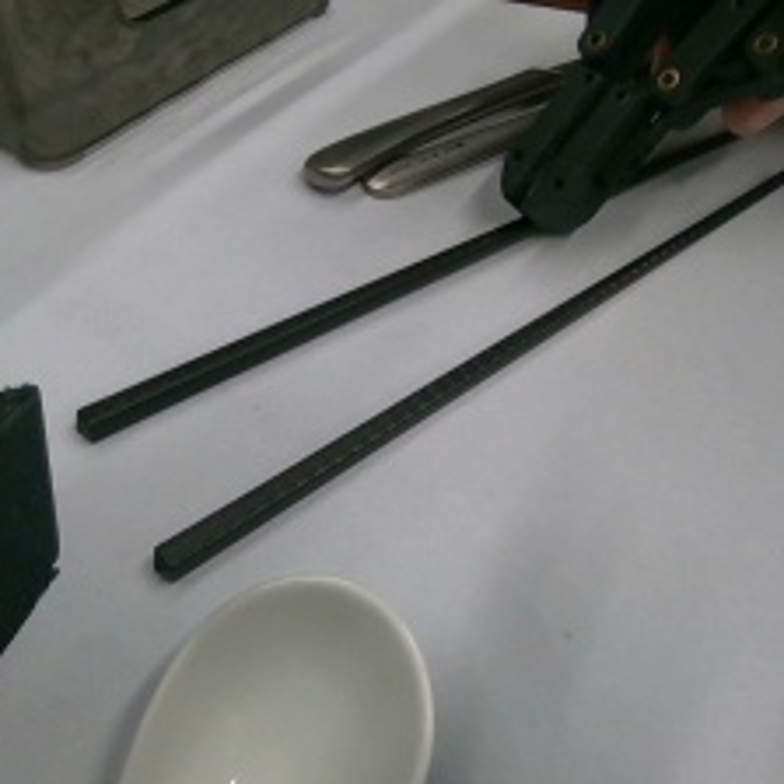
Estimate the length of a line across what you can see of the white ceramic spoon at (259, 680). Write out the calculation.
Actual size ~ 4.2 cm
Endpoints: (162, 680), (428, 680)
Apparent size = 428 - 162 = 266 px
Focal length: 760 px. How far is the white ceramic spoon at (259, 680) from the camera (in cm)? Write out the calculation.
Distance = focal length * actual size / apparent size = 760 * 4.2 / 266 = 12.0 cm
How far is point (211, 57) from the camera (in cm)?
25.3
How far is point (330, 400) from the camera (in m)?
0.17
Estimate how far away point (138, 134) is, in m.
0.23
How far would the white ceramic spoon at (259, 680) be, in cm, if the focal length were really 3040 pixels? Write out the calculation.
Distance = focal length * actual size / apparent size = 3040 * 4.2 / 266 = 48.0 cm
